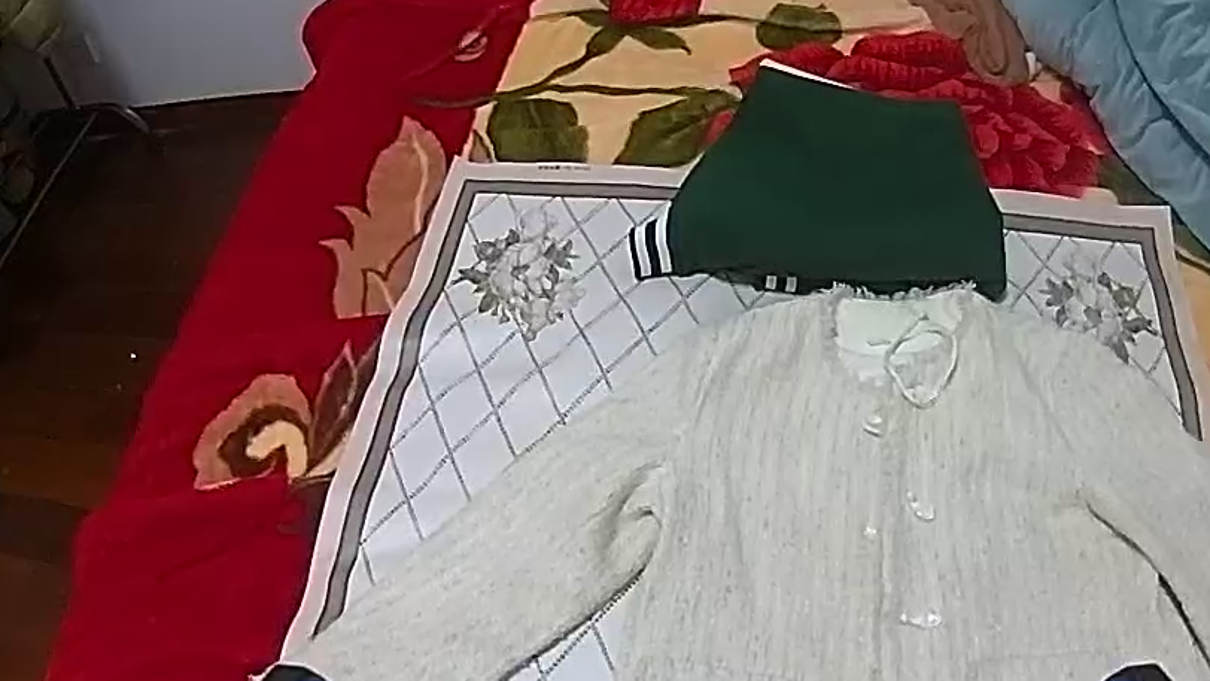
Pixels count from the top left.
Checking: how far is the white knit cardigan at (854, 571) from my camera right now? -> 25.2 in.
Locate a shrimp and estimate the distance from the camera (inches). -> Not visible.
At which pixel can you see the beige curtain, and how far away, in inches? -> Beige curtain not visible.
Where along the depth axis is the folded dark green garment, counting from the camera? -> 32.1 in.
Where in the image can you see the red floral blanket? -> (213, 318)
